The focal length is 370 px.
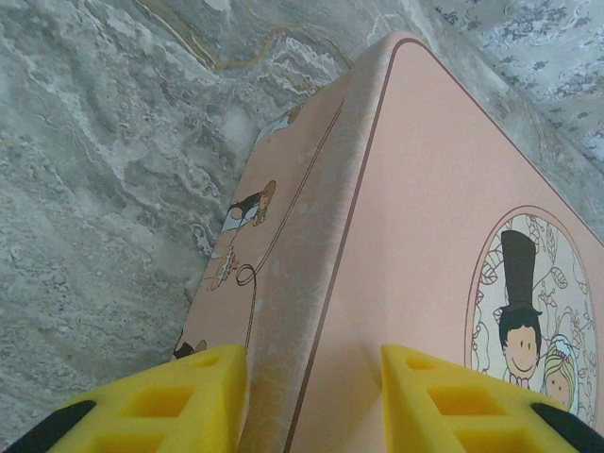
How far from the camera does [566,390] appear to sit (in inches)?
5.81

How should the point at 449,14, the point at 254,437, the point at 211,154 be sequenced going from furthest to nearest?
the point at 449,14
the point at 211,154
the point at 254,437

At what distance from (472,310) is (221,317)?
0.260 ft

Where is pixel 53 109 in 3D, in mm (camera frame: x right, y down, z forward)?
(-90, -43, 133)

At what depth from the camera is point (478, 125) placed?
13.4 centimetres

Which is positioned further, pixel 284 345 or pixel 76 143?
pixel 76 143

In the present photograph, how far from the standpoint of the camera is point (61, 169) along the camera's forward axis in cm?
13.2

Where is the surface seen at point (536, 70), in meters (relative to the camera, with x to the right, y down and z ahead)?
(0.235, -0.155, 0.364)

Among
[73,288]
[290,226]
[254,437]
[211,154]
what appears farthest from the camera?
[211,154]

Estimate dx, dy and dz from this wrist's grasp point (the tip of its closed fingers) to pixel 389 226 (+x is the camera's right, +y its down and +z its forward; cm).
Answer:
(2.2, -3.4, 0.6)

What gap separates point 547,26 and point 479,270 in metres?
0.31

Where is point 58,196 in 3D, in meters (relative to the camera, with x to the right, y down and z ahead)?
(-0.086, -0.011, 0.131)

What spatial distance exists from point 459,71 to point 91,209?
293 mm

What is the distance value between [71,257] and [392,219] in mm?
112

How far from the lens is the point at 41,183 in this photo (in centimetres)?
12.9

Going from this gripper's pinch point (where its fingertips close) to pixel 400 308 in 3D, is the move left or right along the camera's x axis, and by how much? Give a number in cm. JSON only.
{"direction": "right", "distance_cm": 2.5}

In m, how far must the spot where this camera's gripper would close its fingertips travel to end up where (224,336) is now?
0.03

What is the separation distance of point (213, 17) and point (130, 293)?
133 mm

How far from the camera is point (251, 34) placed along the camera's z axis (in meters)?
0.19

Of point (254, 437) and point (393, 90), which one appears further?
point (393, 90)

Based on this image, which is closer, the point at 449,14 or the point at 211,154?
the point at 211,154

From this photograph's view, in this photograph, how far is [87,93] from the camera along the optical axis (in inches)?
5.51

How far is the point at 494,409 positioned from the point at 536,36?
1.241 ft

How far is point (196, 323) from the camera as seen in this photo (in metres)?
0.14

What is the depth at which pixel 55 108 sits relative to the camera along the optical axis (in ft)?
0.44

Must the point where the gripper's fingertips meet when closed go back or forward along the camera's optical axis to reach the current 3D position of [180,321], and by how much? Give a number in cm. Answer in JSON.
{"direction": "forward", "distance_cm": 5.7}

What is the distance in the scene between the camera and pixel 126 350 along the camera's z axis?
13.8 centimetres
